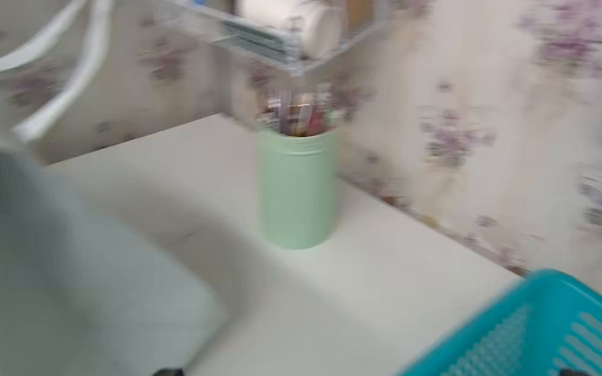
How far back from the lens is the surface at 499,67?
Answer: 0.478 metres
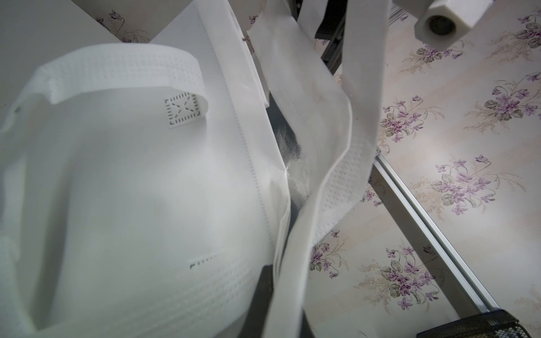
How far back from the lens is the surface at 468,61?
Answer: 0.517 metres
